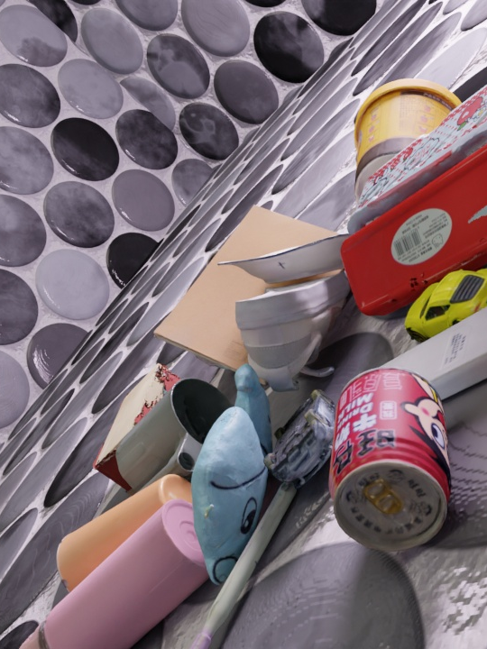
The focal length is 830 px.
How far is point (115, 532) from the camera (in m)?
0.688
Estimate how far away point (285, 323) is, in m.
0.734
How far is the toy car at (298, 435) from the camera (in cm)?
63.3
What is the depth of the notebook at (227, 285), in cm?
93.4
